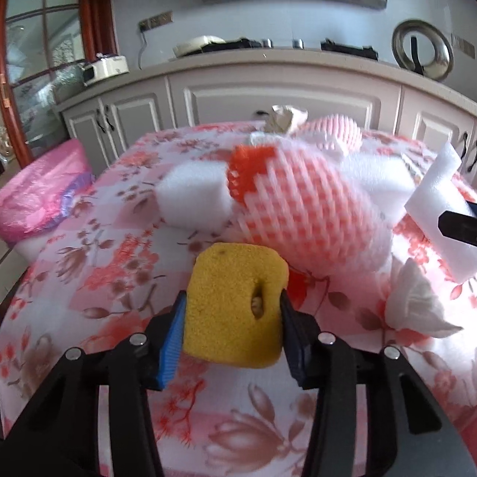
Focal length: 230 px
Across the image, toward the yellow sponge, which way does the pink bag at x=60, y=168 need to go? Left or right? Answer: right
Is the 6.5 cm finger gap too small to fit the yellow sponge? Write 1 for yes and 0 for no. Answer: 0
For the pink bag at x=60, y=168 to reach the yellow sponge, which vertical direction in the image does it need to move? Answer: down
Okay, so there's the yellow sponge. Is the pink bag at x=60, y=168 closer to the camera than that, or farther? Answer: farther
